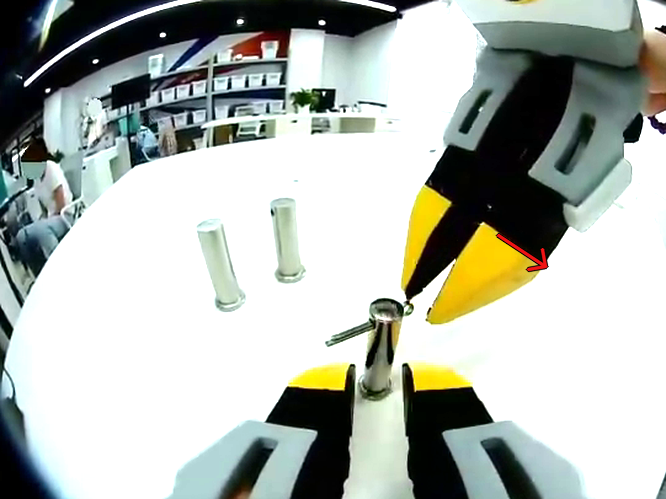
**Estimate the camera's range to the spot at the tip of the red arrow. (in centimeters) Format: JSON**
{"result_cm": 22}

